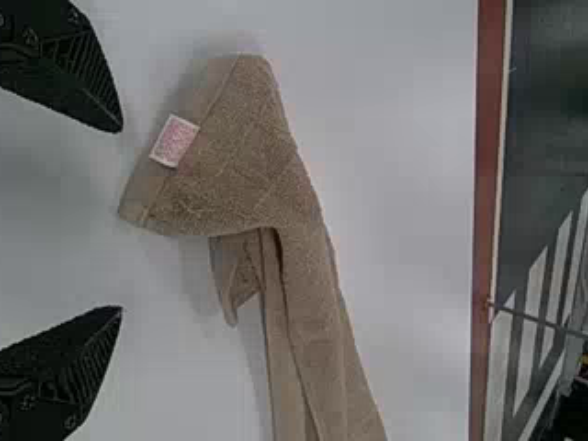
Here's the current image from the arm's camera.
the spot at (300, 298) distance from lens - 32.0 cm.
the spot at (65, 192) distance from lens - 19.8 cm.
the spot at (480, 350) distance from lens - 353.4 cm.
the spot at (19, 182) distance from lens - 18.3 cm.
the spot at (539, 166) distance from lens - 365.9 cm.
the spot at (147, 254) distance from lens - 23.8 cm.
